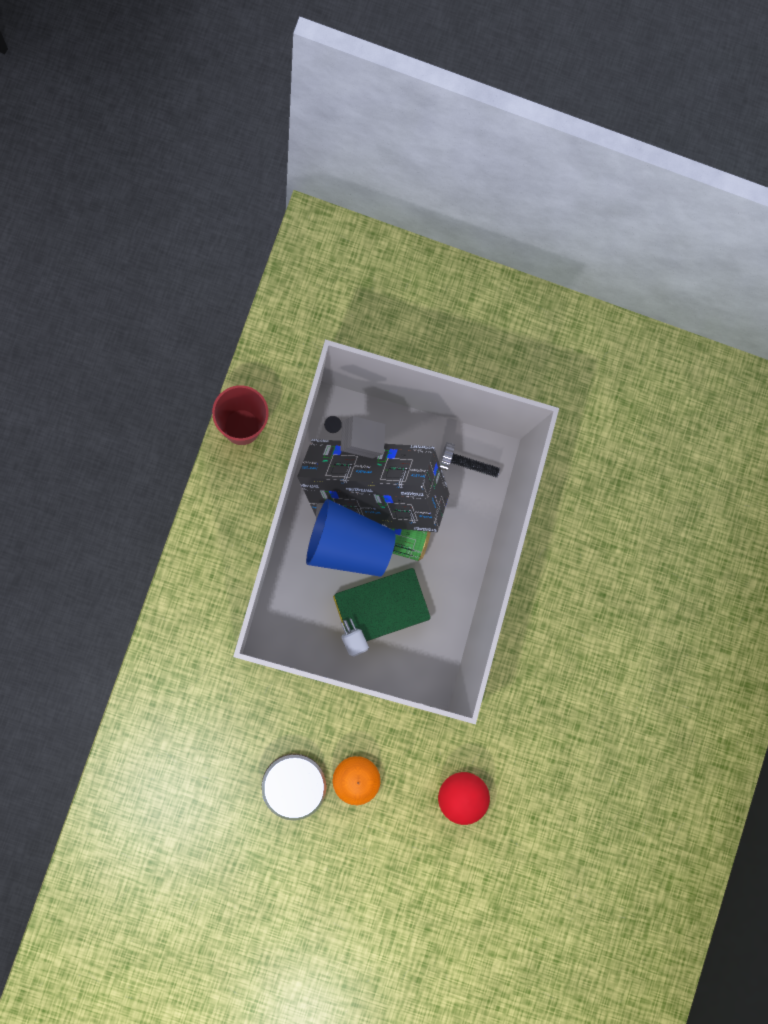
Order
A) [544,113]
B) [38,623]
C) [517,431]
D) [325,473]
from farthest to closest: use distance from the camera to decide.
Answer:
[38,623], [517,431], [325,473], [544,113]

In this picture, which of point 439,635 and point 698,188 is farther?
point 439,635

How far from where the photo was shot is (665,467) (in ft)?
6.149

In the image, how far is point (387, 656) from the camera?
5.934 feet

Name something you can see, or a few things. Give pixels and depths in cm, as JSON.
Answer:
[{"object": "bolt", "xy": [465, 462], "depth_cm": 182.2}, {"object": "block", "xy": [362, 437], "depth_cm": 164.6}]

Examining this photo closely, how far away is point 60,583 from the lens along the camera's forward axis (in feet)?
8.527

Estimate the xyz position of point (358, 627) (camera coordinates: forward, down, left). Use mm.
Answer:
(1769, 153, 34)

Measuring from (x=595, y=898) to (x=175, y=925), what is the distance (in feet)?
1.846

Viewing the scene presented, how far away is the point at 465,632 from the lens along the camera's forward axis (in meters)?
1.821

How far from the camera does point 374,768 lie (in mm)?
1752

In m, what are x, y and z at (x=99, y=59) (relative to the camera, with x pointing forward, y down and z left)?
(2.718, -0.923, 0.581)

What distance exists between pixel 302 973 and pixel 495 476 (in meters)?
0.711

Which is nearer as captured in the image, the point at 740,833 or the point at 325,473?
the point at 325,473

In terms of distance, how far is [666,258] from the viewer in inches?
65.58

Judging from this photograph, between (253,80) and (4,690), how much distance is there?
132.8cm

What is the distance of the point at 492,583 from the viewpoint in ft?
5.696

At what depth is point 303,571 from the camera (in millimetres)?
1811

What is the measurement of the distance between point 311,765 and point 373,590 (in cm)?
24.4
